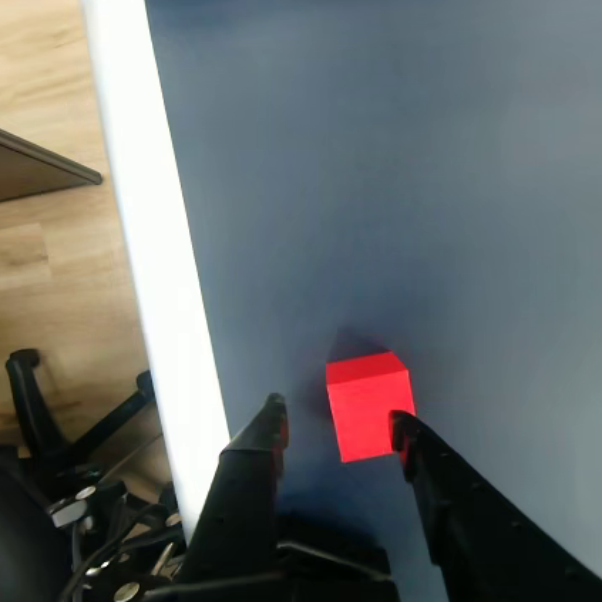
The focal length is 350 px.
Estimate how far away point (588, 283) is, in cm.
18.9
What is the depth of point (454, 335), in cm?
19.5
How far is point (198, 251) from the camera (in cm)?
19.8
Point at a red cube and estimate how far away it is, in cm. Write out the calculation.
Pixel: (367, 387)
Opposite edges: (331, 413), (411, 398)
Size in the image = sqrt((411 - 331)^2 + (413 - 398)^2) = 81 px
Physical size ≈ 3.5 cm
Depth = focal length * physical size / size in the image = 350 * 3.5 / 81 = 15.1 cm
